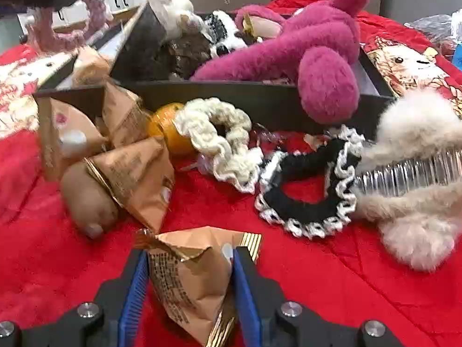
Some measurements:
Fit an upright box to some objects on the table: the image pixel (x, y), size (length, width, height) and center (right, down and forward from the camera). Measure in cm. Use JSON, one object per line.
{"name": "black white scrunchie", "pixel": [342, 154], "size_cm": [5.9, 5.2, 3.9], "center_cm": [4.5, 0.1, 15.6]}
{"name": "brown egg-shaped object", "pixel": [89, 205], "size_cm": [4.0, 2.5, 2.5], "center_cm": [-8.3, 1.8, 15.2]}

